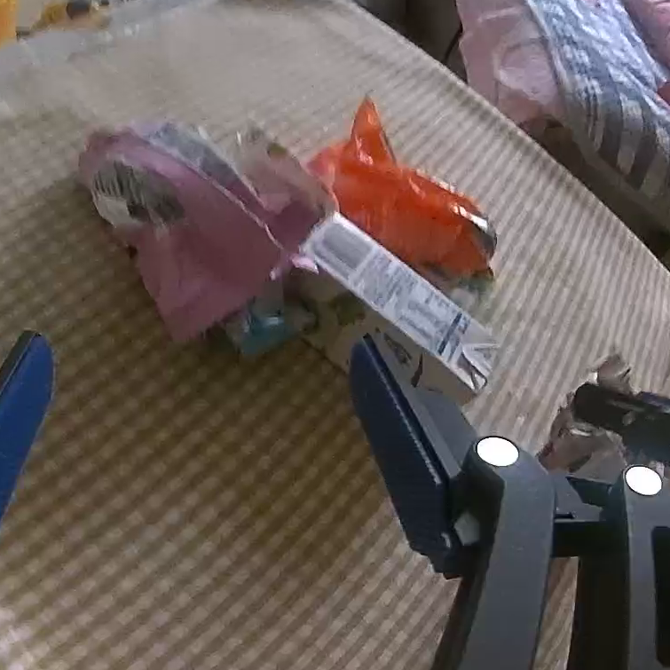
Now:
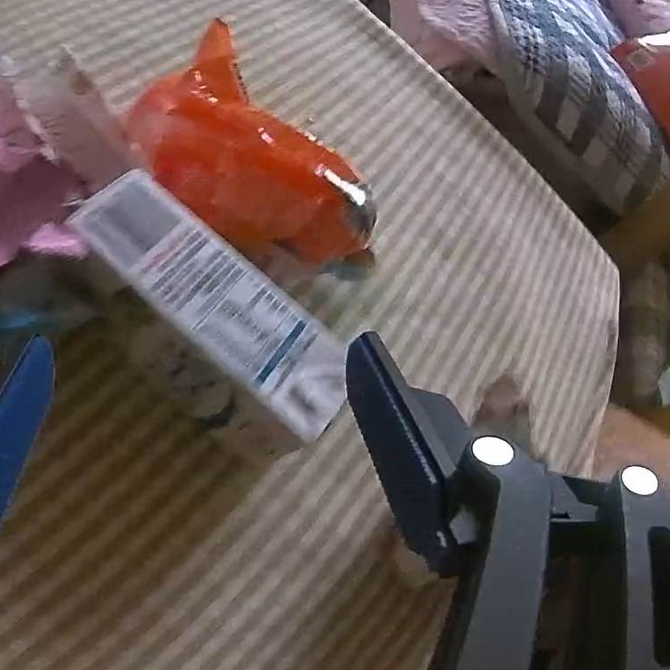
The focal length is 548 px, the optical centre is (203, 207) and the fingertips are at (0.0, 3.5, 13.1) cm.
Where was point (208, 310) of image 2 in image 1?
[400, 307]
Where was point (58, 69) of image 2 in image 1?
[248, 139]
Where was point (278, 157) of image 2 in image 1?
[424, 201]
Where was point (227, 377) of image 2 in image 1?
[418, 351]
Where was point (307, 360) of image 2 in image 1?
[465, 339]
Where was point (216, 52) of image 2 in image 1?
[367, 124]
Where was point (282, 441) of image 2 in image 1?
[459, 394]
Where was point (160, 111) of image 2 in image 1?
[326, 171]
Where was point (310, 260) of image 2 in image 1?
[449, 276]
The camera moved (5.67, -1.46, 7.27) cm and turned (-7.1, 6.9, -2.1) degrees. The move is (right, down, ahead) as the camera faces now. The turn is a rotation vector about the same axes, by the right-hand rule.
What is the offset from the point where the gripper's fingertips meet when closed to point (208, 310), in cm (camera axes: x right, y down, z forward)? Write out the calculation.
Match in image 1: (400, 307)
Lens distortion: too large to triangulate
Estimated depth ≈ 17.0 cm
Right of the camera = (x - centre x) * depth / focal length = (208 - 203) * 17.0 / 548 = 0.2 cm
Down from the camera = (y - centre y) * depth / focal length = (310 - 207) * 17.0 / 548 = 3.2 cm
Offset = (right, down, depth) - fingertips = (0.2, 3.2, 17.0) - (0.0, 3.5, 13.1) = (0.2, -0.3, 3.9) cm
Between the fingers? no
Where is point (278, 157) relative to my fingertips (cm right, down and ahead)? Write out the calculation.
Match in image 1: (424, 201)
Lens distortion: too large to triangulate
Estimated depth ≈ 21.9 cm
Right of the camera = (x - centre x) * depth / focal length = (278 - 203) * 21.9 / 548 = 3.0 cm
Down from the camera = (y - centre y) * depth / focal length = (157 - 207) * 21.9 / 548 = -2.0 cm
Offset = (right, down, depth) - fingertips = (3.0, -2.0, 21.9) - (0.0, 3.5, 13.1) = (3.0, -5.5, 8.8) cm
Between the fingers? no
